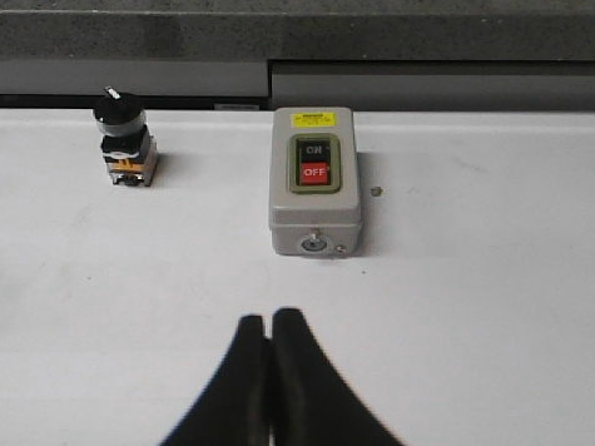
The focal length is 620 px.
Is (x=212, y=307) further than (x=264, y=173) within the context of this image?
No

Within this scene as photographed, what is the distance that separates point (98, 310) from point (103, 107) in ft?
0.455

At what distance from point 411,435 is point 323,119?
21.0cm

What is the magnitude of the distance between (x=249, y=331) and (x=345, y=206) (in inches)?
11.09

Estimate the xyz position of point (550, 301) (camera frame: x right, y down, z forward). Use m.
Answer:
(0.156, 0.048, 0.397)

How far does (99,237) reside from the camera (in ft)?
1.404

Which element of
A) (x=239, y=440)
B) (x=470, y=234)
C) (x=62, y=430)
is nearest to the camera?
(x=239, y=440)

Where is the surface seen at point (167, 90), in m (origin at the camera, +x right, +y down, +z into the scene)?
(-0.111, -0.112, 0.514)

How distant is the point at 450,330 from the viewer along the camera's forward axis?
38.4 centimetres

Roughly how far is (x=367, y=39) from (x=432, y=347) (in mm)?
224

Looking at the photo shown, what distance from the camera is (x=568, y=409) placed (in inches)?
13.90

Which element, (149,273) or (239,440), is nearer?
(239,440)

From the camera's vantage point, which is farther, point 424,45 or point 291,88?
point 291,88

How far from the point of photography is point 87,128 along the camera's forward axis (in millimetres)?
500

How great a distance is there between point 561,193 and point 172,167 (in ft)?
0.943

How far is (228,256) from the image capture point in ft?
1.374

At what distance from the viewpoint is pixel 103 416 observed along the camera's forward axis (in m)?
0.347

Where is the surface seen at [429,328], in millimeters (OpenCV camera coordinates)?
(79, 64, 383)

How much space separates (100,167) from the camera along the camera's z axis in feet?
1.545

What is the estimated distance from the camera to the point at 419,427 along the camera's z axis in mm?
345

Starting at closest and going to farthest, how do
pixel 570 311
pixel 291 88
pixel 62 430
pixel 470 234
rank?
1. pixel 62 430
2. pixel 570 311
3. pixel 470 234
4. pixel 291 88

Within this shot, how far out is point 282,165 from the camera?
404 millimetres

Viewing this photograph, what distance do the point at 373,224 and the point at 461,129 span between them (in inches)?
4.97
